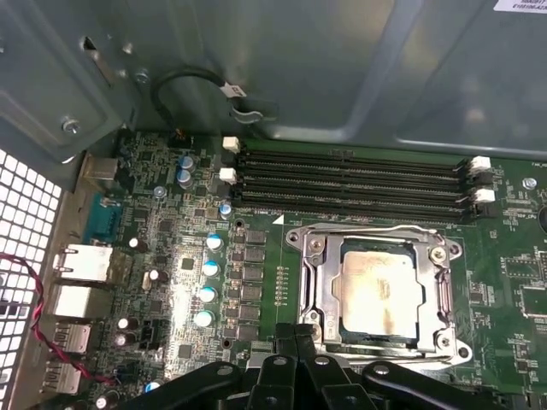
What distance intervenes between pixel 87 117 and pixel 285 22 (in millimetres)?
93

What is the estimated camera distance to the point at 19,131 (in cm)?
13.0

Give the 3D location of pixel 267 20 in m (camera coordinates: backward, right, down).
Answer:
(-0.135, -0.001, -0.076)

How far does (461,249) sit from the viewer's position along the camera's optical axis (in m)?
0.196

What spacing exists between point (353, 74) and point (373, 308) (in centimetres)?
11.9

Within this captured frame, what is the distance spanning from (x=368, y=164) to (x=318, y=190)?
0.036m

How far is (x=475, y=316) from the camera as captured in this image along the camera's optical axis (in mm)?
186

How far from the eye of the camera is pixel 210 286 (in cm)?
18.7

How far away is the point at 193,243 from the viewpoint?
0.639 feet

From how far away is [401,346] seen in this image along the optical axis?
177mm

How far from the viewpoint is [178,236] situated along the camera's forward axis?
196 millimetres

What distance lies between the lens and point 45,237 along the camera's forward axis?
0.507 ft

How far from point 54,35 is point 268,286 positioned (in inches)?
5.72

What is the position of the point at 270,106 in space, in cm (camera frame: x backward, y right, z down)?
(-19.3, -0.1, -5.8)

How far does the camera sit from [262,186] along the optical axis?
0.668 feet

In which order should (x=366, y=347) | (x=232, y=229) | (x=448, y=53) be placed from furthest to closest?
(x=232, y=229) → (x=366, y=347) → (x=448, y=53)

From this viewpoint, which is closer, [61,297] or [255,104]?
[61,297]

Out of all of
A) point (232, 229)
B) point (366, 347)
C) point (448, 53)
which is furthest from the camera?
point (232, 229)

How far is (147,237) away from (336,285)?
11.0cm

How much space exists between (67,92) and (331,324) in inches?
6.30

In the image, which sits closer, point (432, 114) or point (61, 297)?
point (61, 297)

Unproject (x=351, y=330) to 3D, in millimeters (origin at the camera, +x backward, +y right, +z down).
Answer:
(-175, 42, 63)

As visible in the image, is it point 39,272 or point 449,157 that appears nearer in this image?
point 39,272
